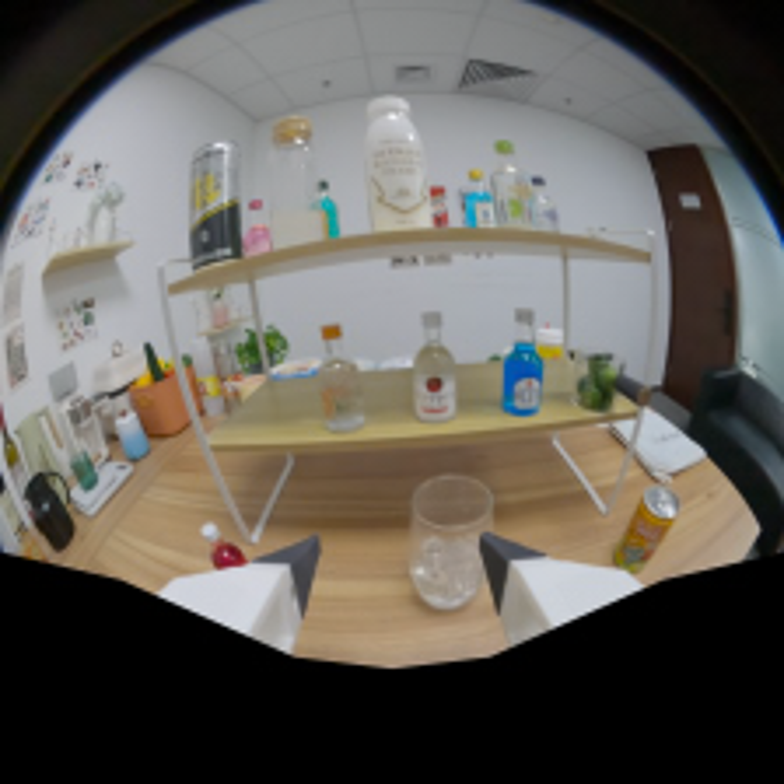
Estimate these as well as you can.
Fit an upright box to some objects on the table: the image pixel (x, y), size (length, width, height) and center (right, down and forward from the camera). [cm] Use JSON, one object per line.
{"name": "clear drinking glass", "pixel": [449, 512], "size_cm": [6.5, 6.2, 13.5], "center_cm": [5.1, 14.5, 23.7]}

